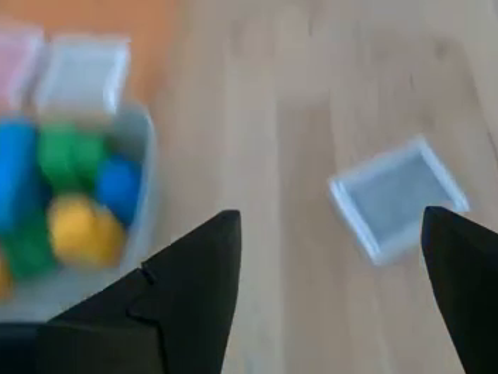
**gripper has to go left to reach the yellow brick near (88, 236)? Answer yes or no.**
yes

**Which direction, up or down in its own view, must the hand go to point right at the yellow brick near (88, 236)?**
down

**How far ahead of your fingertips is the yellow brick near (88, 236), counting only the way the gripper faces?**
15.1 cm

